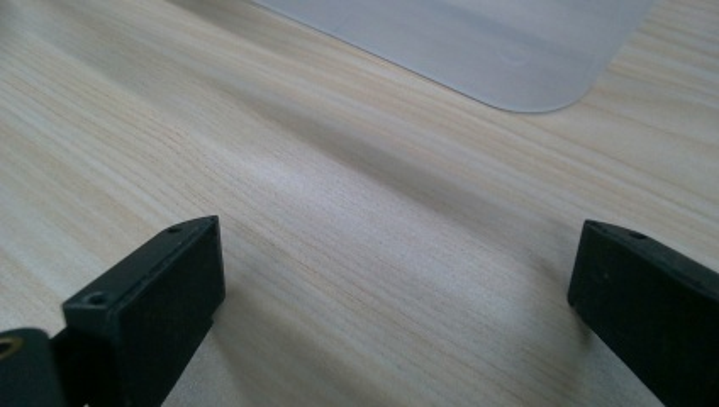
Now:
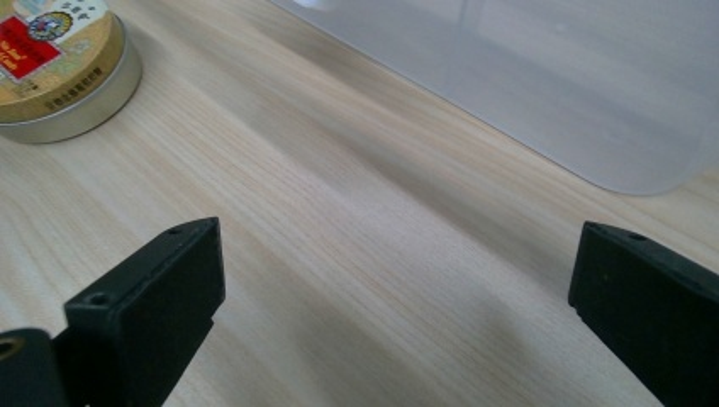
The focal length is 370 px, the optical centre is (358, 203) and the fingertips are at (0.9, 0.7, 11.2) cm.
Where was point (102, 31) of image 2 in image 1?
out of view
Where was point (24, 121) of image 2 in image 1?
out of view
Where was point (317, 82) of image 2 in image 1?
[191, 28]
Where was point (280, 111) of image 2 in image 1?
[146, 60]
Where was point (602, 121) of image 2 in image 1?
[498, 45]
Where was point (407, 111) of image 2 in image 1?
[290, 50]
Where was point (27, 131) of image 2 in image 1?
out of view
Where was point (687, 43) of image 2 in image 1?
out of view
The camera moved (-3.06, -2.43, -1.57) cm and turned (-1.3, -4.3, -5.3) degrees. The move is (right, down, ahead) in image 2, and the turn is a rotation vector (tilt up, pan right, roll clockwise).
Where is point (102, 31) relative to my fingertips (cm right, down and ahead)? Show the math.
Same point in image 1: out of view, so can't triangulate
Estimated depth ~ 15.0 cm
Right of the camera ~ -10.5 cm
Down from the camera ~ -7.1 cm
Offset = (right, down, depth) - fingertips = (-10.5, -7.1, 15.0) - (0.9, 0.7, 11.2) = (-11.4, -7.8, 3.8) cm
If I closed now, would that point be between the fingertips? no
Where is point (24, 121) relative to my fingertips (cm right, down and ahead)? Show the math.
Same point in image 1: out of view, so can't triangulate
Estimated depth ~ 14.0 cm
Right of the camera ~ -12.8 cm
Down from the camera ~ -3.1 cm
Offset = (right, down, depth) - fingertips = (-12.8, -3.1, 14.0) - (0.9, 0.7, 11.2) = (-13.7, -3.8, 2.8) cm
If I closed now, would that point be between the fingertips? no
